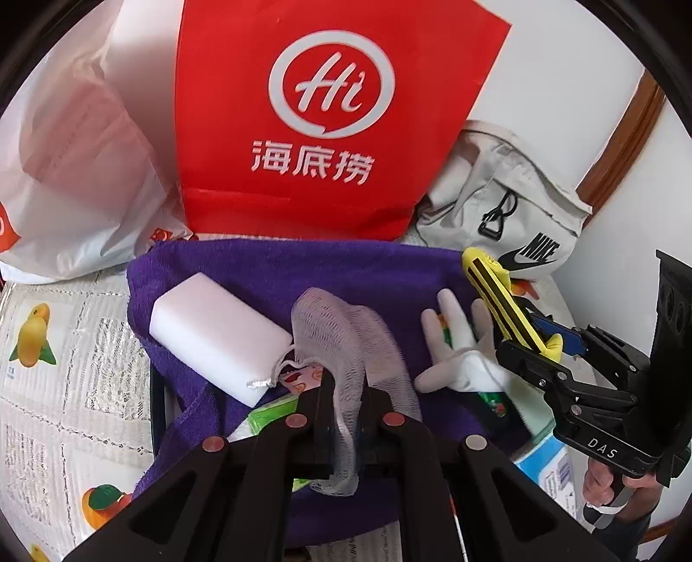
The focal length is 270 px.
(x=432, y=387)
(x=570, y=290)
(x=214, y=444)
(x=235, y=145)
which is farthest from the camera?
(x=570, y=290)

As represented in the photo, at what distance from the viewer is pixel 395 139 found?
17.7 cm

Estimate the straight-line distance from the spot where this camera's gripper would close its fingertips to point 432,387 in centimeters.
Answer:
10.2

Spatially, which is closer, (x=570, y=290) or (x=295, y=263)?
(x=295, y=263)

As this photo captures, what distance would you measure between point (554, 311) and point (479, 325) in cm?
27.7

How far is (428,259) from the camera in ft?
0.85

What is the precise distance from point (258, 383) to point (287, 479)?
0.08 metres

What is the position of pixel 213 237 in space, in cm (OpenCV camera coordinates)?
(-12.5, -6.2, 23.4)

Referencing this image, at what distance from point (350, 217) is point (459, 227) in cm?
13.2

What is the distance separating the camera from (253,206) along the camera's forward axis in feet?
0.70

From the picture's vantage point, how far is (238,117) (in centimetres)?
14.5

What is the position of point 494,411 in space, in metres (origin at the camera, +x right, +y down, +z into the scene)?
(0.145, 0.105, 0.206)

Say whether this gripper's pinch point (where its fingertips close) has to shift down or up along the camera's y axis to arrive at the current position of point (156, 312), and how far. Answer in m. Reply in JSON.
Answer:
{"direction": "up", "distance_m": 0.028}

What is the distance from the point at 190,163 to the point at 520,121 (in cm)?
44.7

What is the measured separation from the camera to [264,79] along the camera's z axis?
12.4cm

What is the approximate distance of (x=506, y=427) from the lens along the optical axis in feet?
0.65

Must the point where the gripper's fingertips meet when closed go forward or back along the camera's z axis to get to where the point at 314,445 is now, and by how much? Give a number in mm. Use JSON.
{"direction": "back", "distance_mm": 60}

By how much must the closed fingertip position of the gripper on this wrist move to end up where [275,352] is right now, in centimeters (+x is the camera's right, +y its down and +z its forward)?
(-3.8, -0.5, 1.9)

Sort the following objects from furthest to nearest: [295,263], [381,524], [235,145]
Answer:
[295,263] > [235,145] > [381,524]

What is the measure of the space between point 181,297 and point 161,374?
0.05 metres

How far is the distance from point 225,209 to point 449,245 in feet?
0.81

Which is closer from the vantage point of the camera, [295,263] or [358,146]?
[358,146]

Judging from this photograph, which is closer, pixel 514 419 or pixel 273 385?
pixel 273 385

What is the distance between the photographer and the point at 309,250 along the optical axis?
213 millimetres

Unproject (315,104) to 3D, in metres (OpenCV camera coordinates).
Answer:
(-0.018, -0.135, 0.146)

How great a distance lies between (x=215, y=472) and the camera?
53mm

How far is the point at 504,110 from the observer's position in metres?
0.26
